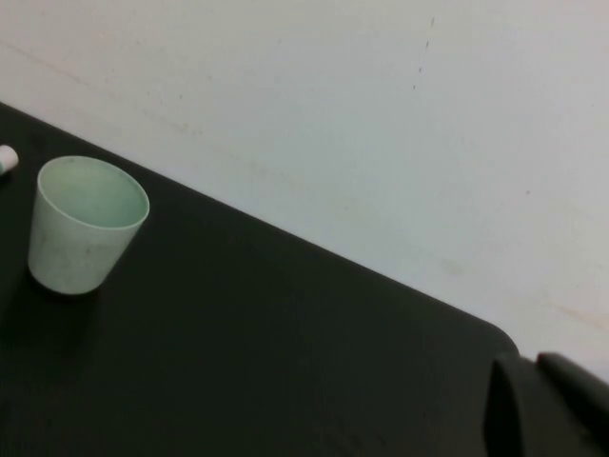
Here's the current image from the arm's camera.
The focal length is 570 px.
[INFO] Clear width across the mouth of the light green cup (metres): 0.076
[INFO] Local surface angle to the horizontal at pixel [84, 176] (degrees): 66
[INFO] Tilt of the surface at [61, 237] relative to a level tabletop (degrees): 82
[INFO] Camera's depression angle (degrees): 31
